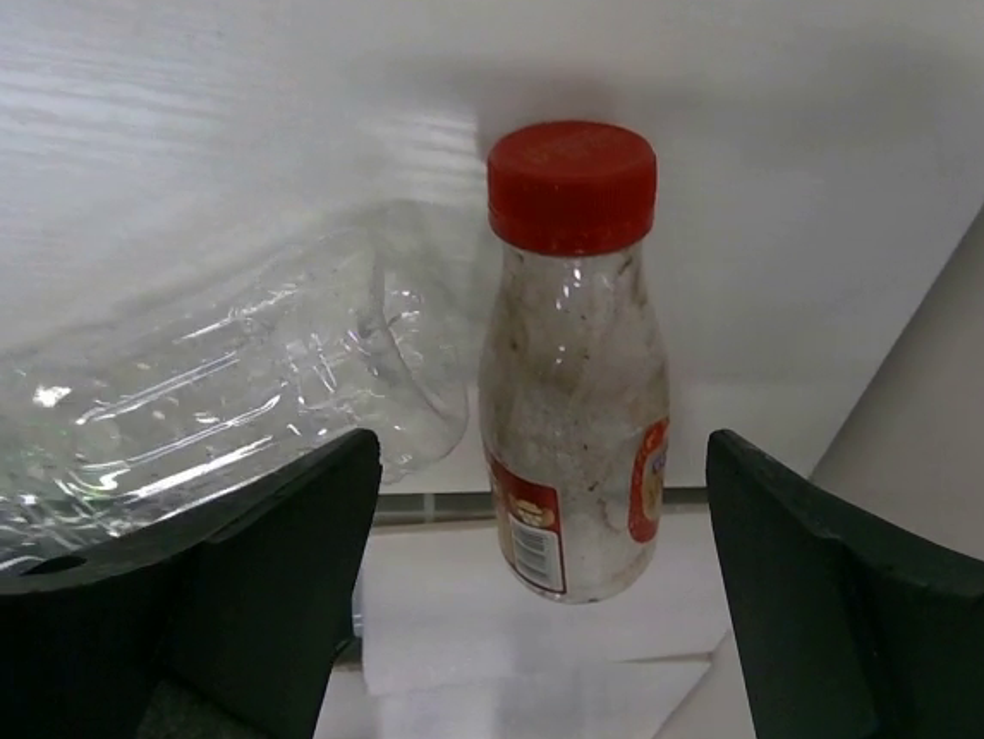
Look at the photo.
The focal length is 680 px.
Prompt: How much distance separates the camera from the red-capped labelled bottle at pixel column 570, row 394? I need it in cm. Answer in JSON.
Response: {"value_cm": 18.2}

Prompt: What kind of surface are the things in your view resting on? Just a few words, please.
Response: A smooth, whitish surface

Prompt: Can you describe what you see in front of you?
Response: A small, dirty-looking clear bottle with a red cap and red labels is between my two dark gripper fingers. To its left lies a clear, empty plastic bottle or container. Both are in front of a whitish surface, with white panels or paper-like material below.

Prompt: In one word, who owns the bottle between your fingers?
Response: Unknown

